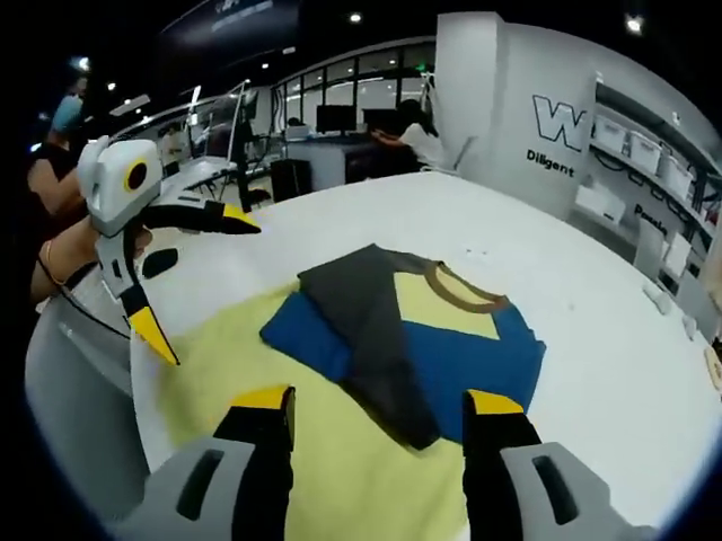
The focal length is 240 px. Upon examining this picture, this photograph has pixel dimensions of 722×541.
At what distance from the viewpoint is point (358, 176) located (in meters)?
2.08

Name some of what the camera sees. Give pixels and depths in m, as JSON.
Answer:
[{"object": "template", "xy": [226, 372], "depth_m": 0.209}, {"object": "garment", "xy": [419, 338], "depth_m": 0.261}]

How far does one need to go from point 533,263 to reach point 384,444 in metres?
0.45

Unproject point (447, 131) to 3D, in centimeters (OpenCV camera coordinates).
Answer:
(74.6, -154.3, 200.4)

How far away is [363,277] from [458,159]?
7.329 feet

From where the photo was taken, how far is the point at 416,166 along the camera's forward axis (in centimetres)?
186.5

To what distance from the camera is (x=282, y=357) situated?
234 millimetres

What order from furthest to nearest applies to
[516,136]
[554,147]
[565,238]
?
[516,136]
[554,147]
[565,238]

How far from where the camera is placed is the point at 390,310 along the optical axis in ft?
0.96

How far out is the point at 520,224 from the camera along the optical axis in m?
0.58

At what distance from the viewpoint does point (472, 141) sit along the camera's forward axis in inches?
74.89

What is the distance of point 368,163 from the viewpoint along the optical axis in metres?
2.05

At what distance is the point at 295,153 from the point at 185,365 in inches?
107.53

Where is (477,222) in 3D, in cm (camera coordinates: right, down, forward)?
(26.2, -15.1, 55.3)

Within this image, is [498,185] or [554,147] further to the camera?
[498,185]

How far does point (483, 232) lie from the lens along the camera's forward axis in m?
0.51

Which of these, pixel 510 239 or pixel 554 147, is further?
pixel 554 147

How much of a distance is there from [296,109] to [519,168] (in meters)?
5.11
